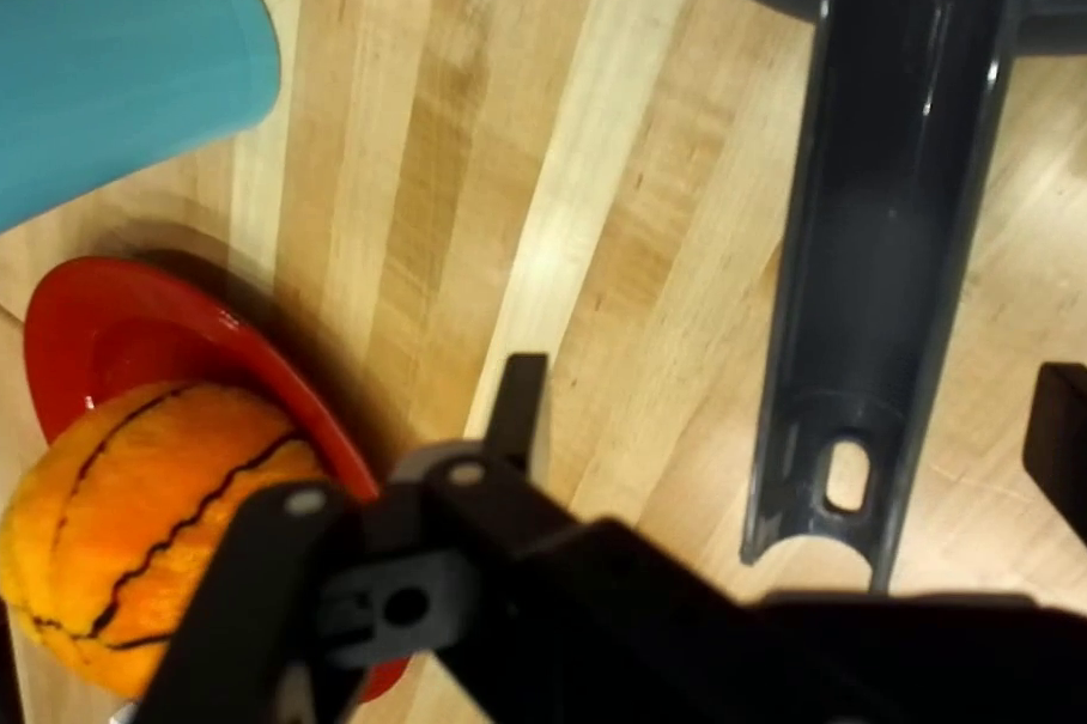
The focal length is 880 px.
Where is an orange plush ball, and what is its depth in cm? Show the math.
Pixel: (133, 492)
Edge pixels: (36, 640), (244, 391)
Size in pixels = √((244 − 36)² + (640 − 391)²) = 324 px
Real size ≈ 12.6 cm
Depth = focal length × real size ÷ size in pixels = 880 × 12.6 ÷ 324 = 34.2 cm
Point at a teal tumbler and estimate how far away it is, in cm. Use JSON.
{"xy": [70, 61], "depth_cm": 25.6}
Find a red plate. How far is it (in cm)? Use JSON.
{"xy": [128, 330], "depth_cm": 41.9}
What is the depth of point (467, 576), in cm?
10.7
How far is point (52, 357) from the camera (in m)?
0.451
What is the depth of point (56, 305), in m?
0.423
